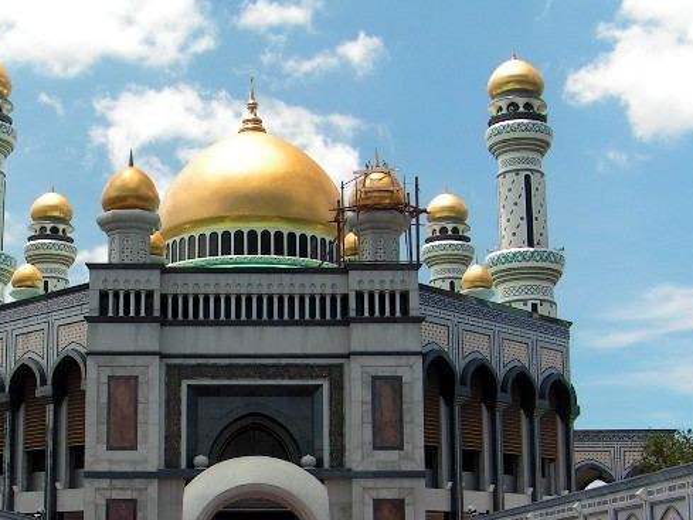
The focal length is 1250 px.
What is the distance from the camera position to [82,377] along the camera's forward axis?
35342mm

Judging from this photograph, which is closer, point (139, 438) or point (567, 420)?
point (139, 438)

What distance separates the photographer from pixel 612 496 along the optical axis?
17.6m

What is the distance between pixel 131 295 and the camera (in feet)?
101

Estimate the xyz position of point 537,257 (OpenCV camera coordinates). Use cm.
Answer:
(669, -9, 4415)

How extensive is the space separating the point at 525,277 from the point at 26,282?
17966 millimetres

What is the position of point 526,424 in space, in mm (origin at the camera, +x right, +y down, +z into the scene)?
(5688, 5205, 39667)

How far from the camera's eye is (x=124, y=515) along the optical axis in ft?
97.4

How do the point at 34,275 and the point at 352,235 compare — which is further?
the point at 34,275

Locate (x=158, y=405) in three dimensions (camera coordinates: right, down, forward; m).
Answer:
(-4.65, 3.60, 30.55)

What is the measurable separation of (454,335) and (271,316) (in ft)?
25.3

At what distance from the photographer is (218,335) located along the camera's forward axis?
102 ft

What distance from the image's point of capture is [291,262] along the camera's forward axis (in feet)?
119

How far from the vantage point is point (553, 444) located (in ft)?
134

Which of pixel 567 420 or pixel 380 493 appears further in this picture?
pixel 567 420

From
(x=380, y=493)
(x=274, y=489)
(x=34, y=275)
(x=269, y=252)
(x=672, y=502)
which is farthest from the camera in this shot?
(x=34, y=275)

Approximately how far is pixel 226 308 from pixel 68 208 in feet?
73.2

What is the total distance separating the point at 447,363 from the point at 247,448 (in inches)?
294

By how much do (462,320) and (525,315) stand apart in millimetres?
3466

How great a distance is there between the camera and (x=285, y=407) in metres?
31.1

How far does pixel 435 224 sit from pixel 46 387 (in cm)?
2166

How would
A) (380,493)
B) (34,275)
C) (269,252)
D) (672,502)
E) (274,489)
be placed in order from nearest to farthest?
(672,502) < (274,489) < (380,493) < (269,252) < (34,275)

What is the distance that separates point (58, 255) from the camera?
50.2 metres
